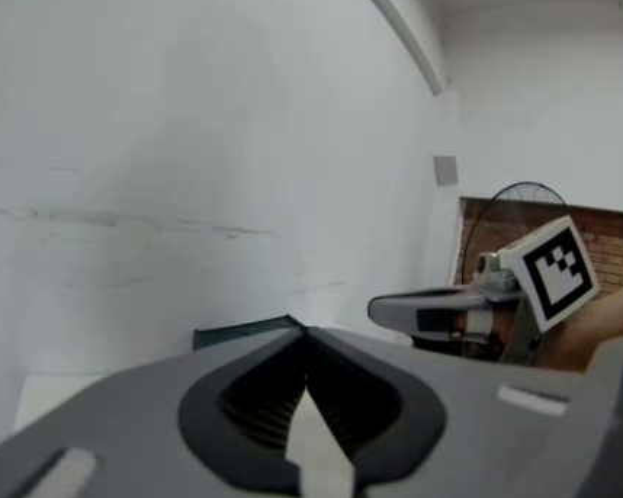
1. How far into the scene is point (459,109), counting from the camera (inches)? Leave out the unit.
48.8
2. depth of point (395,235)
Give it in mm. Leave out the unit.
992
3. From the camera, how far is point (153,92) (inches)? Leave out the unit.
10.1
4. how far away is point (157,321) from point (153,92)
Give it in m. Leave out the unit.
0.410
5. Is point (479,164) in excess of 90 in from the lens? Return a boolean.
false
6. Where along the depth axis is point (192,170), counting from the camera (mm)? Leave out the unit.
342
